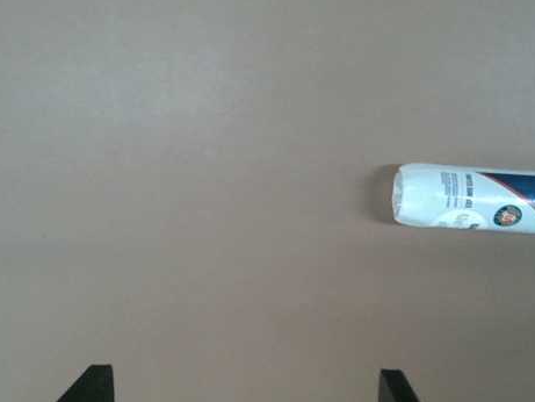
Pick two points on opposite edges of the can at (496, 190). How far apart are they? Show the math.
True size ≈ 6.9 cm
Endpoints: (494, 228), (498, 168)
Apparent size = √((498 - 494)² + (228 - 168)²) = 60 px
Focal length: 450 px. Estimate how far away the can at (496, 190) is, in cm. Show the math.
Depth = focal length × true size / apparent size = 450 × 6.9 / 60 = 51.8 cm
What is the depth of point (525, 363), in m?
0.609
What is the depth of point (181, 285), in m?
0.624
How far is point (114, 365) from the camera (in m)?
0.660
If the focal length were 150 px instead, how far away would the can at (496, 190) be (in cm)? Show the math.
Depth = focal length × true size / apparent size = 150 × 6.9 / 60 = 17.2 cm
